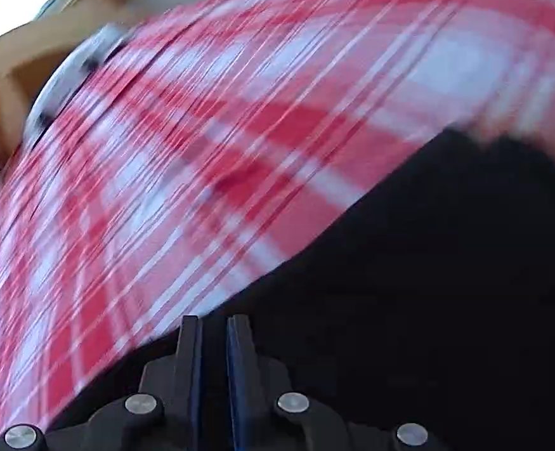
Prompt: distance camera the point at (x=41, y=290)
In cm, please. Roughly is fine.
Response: 39 cm

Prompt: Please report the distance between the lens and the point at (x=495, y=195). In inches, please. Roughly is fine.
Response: 5 in

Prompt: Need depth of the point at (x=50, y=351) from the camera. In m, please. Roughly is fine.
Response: 0.25 m

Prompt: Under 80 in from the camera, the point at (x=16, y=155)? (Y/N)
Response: Y

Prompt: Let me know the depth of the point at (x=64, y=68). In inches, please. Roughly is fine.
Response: 48 in

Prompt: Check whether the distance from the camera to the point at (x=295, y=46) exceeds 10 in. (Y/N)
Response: Y

